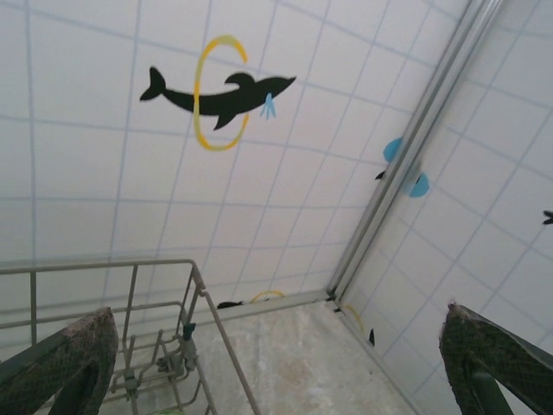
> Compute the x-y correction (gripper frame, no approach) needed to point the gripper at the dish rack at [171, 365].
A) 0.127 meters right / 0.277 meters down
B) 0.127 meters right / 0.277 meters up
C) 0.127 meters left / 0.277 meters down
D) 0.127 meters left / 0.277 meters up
C)
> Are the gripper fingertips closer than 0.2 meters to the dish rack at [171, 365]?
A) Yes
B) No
B)
